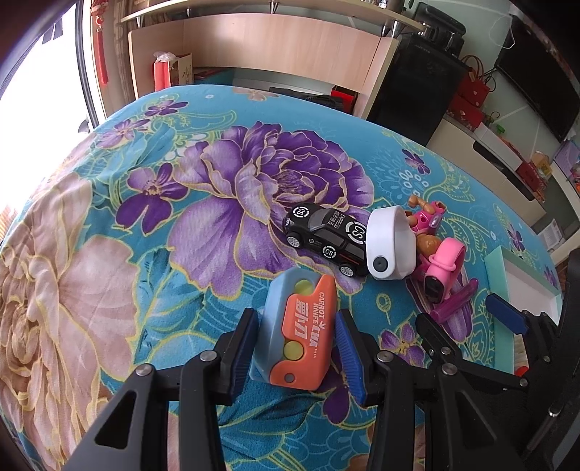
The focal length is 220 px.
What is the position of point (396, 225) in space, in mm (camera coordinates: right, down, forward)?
(68, -20, 136)

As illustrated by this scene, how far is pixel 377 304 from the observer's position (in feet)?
0.49

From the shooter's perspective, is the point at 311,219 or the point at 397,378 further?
the point at 311,219

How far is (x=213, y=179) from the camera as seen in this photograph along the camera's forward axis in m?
0.18

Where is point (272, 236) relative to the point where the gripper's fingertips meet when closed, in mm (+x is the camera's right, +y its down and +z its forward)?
(-16, -49, 30)

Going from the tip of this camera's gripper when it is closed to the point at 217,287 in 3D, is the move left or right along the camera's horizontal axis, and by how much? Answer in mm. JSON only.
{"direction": "left", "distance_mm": 48}

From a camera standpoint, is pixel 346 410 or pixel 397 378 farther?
pixel 346 410

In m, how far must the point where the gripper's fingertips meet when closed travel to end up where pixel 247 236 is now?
0.06

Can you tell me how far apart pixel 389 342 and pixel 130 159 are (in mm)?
290

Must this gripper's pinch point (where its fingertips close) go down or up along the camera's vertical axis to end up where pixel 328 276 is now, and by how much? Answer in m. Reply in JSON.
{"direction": "up", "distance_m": 0.022}

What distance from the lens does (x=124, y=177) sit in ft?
0.49

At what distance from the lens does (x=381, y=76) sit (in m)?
0.58

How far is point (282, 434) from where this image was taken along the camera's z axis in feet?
0.31

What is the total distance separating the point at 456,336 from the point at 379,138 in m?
0.26

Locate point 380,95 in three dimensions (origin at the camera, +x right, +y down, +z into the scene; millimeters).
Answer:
(447, -827, 868)

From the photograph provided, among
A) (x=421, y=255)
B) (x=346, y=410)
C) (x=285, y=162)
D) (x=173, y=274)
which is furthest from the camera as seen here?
(x=285, y=162)

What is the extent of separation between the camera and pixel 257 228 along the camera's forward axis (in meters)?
0.16

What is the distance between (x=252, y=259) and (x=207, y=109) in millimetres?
239

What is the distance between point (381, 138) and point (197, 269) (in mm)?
285

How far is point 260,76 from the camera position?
115.1 centimetres

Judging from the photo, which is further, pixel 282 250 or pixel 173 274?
pixel 282 250

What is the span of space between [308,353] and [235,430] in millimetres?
65

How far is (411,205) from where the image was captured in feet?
0.59

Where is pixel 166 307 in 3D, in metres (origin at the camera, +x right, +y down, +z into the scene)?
(-0.079, 0.032, 0.120)

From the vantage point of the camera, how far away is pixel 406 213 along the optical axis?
0.19 meters

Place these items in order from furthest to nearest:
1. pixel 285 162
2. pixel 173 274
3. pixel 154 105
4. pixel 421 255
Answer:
1. pixel 154 105
2. pixel 285 162
3. pixel 421 255
4. pixel 173 274

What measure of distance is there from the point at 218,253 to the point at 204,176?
79mm
